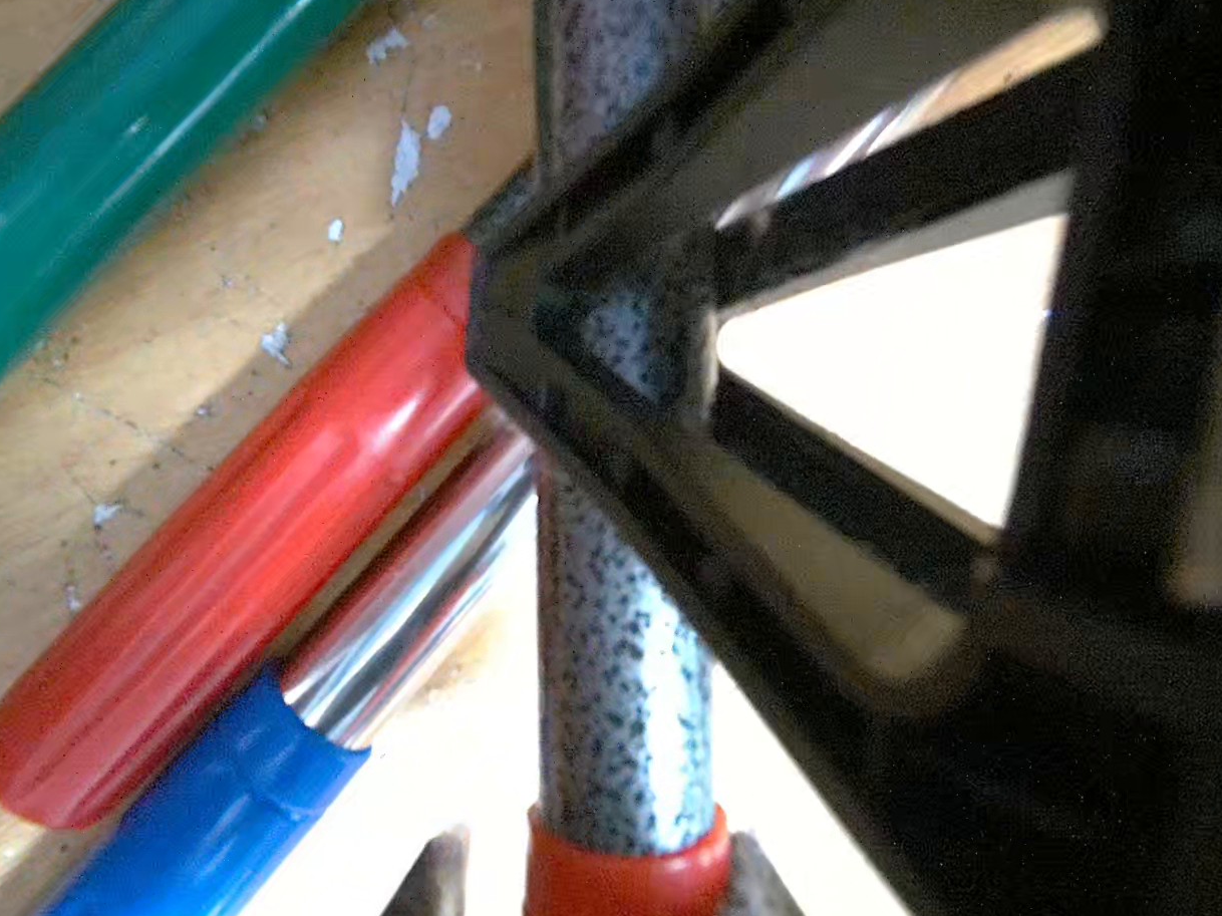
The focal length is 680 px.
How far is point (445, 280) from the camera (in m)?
0.114
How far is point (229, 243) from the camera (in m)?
0.127
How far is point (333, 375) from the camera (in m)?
0.114
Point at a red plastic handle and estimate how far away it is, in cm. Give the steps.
Pixel: (107, 705)
Edges: (199, 489), (313, 595)
Apparent size = sqrt((313 - 199)^2 + (595 - 489)^2) = 156 px
True size ≈ 2.5 cm
Depth = focal length * true size / apparent size = 680 * 2.5 / 156 = 10.9 cm
